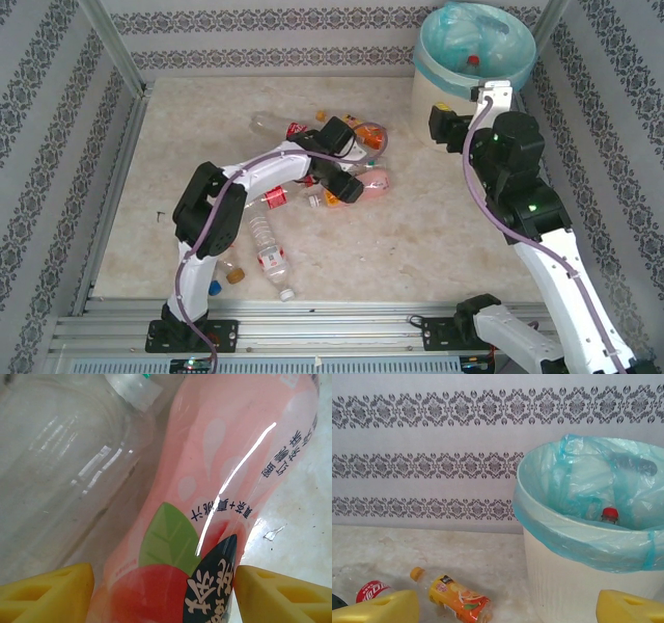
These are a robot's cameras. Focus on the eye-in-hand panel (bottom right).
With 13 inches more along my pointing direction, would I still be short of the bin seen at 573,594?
No
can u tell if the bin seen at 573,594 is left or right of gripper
Right
